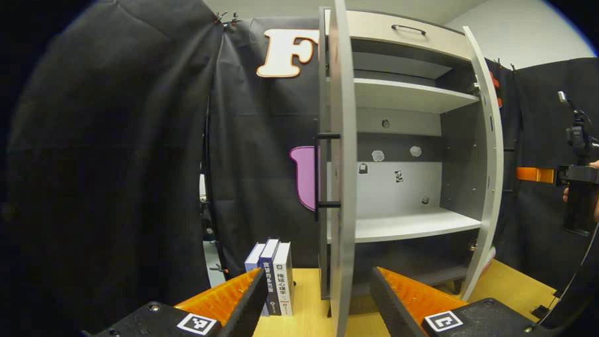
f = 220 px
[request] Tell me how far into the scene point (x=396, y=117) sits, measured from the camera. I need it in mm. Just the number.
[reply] 726
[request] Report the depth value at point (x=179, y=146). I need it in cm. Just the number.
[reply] 64.3
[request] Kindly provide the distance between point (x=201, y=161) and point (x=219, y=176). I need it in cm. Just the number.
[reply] 10.2
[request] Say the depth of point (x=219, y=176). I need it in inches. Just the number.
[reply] 31.3
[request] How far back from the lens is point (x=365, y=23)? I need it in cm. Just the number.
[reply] 46.7
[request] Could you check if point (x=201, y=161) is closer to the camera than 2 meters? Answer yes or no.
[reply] yes
